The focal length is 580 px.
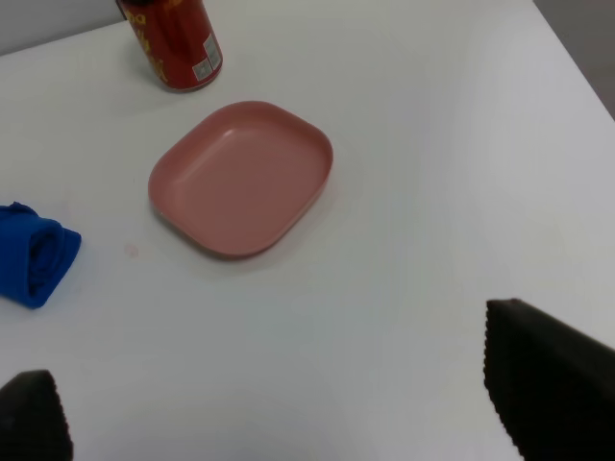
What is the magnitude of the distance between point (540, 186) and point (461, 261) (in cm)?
9.1

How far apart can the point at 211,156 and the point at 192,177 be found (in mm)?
27

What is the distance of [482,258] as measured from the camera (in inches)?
15.71

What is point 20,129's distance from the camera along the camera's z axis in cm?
56.6

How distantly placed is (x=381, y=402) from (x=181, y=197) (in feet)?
0.765

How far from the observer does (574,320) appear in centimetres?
36.2

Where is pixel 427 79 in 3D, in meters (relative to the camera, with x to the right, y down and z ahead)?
(0.110, -0.140, 0.526)

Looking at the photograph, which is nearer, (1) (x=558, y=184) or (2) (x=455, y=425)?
(2) (x=455, y=425)

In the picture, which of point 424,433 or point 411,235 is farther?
point 411,235

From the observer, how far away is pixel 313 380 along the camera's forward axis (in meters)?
0.362

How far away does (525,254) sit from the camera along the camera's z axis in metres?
0.397

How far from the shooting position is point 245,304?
0.404 metres

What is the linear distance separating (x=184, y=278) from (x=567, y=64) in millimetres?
374

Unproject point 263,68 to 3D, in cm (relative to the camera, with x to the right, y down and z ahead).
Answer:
(-4.1, -16.3, 57.2)

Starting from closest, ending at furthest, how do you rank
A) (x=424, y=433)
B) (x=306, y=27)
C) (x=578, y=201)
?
(x=424, y=433), (x=578, y=201), (x=306, y=27)

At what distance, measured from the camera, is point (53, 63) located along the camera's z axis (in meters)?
0.631

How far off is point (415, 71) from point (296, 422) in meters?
0.339

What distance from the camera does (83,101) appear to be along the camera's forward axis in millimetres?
580

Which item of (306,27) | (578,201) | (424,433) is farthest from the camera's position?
(306,27)

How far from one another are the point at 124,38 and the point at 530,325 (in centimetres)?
63.2

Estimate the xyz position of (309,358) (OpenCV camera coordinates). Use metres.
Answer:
(0.003, 0.080, 0.371)

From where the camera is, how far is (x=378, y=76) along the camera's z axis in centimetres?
53.9

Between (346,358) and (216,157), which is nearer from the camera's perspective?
(346,358)
